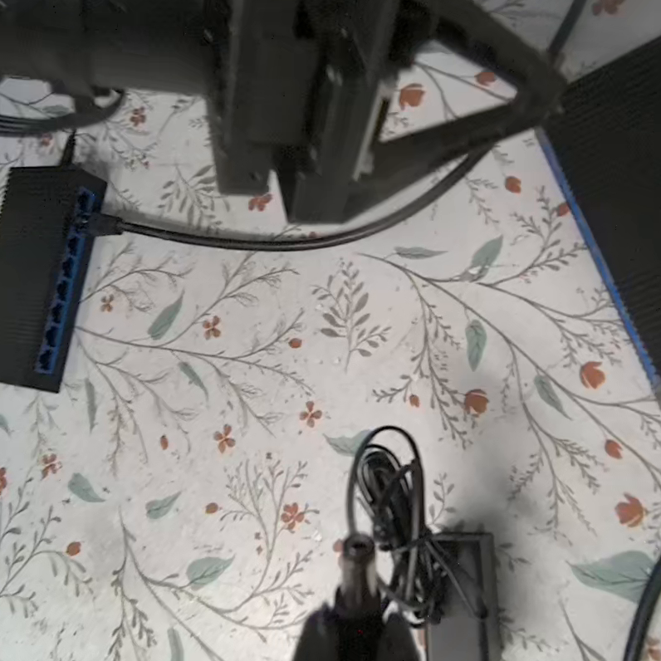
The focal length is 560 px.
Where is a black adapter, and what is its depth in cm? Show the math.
Location: (462, 619)
Endpoints: (433, 607), (497, 607)
Apparent span = 497 - 433 = 64 px
Real span ≈ 2.8 cm
Depth = focal length · real span / apparent span = 560 · 2.8 / 64 = 24.5 cm
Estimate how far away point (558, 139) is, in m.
0.253
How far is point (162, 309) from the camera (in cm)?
35.2
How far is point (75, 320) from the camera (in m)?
0.377
